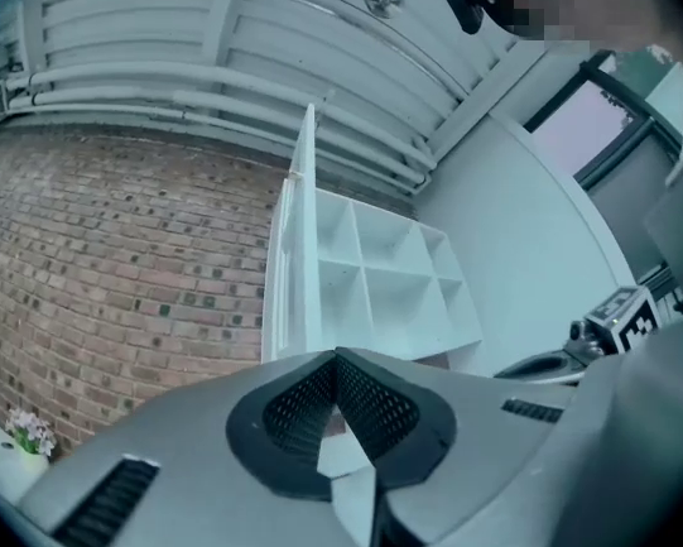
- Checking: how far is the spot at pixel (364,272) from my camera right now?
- 0.650 metres
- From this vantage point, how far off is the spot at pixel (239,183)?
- 0.913 metres
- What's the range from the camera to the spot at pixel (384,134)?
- 1.048 metres
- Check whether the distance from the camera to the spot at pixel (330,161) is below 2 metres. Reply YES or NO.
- YES
